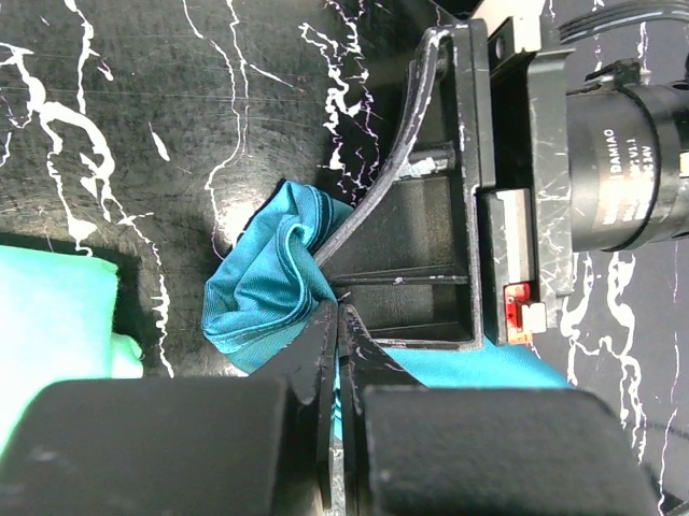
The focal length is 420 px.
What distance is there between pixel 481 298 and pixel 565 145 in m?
0.05

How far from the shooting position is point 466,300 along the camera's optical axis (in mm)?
136

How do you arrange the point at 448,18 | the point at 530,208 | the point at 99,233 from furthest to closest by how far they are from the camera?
the point at 448,18 → the point at 99,233 → the point at 530,208

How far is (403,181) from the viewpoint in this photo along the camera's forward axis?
0.14 m

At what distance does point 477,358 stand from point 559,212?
0.342 feet

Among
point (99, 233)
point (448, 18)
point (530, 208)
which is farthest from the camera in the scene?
point (448, 18)

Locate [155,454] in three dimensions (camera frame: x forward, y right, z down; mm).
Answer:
(34, -16, 16)

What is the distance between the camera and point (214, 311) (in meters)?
0.16

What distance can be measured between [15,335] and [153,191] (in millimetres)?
62

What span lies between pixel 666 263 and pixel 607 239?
0.18m

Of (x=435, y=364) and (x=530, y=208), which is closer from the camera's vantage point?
(x=530, y=208)

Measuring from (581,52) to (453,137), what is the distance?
0.485ft

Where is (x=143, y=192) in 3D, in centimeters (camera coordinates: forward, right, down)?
(14.9, -7.2, -2.5)

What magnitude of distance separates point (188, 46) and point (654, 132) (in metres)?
0.16

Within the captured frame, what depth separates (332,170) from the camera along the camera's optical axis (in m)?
0.17

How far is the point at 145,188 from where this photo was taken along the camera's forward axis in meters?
0.15

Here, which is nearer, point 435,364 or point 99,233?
point 99,233

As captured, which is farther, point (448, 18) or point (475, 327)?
point (448, 18)

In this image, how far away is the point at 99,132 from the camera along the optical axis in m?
0.14

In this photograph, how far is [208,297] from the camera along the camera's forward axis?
6.04 inches

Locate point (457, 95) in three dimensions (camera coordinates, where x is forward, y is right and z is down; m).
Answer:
(0.119, 0.032, -0.048)

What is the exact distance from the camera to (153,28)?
0.468ft

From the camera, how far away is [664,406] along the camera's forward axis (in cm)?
29.5
